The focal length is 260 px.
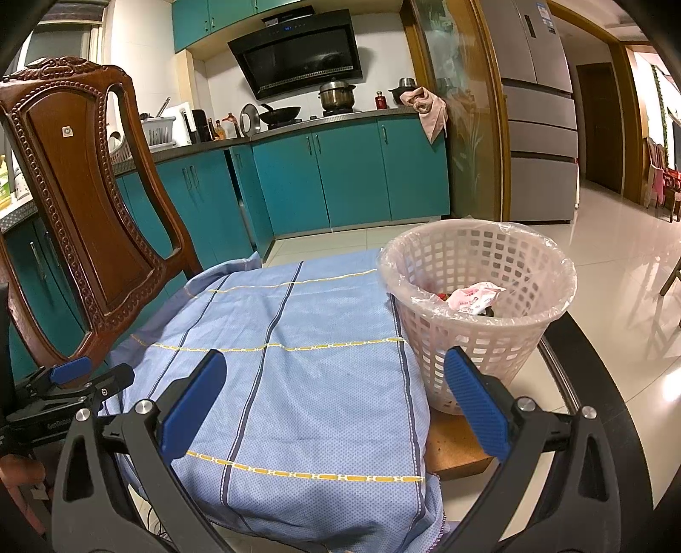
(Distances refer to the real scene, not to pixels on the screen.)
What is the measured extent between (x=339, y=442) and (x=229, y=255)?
1228 millimetres

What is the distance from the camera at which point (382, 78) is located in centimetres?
160.3

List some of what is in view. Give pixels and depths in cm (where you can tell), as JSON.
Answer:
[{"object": "silver fridge", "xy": [531, 110], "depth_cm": 104.5}, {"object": "black hood", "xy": [298, 55], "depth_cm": 140.2}, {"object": "pinkish cloth", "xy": [427, 108], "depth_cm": 125.7}, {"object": "grey counter", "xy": [324, 119], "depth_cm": 141.5}, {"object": "floor", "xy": [616, 272]}, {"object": "steel pot", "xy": [337, 94], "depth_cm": 146.7}]

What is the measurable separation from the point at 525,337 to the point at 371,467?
199mm

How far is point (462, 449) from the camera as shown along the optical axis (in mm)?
318

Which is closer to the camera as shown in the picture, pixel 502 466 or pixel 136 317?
pixel 502 466

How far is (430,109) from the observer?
1.259 m

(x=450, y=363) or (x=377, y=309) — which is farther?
(x=377, y=309)

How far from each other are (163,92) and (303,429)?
209.8 centimetres

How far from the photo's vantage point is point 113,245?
31.5 cm

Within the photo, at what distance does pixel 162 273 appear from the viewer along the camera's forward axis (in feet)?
1.353

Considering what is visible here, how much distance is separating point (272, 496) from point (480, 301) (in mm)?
362

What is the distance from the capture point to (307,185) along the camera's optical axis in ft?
5.412

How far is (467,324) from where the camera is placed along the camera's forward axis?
0.221 m

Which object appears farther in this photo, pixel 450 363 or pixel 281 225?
pixel 281 225

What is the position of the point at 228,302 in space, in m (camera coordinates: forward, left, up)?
(0.434, 0.192, -0.047)

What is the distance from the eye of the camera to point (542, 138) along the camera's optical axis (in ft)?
3.675

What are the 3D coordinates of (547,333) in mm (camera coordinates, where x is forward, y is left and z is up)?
(674, -729, -201)
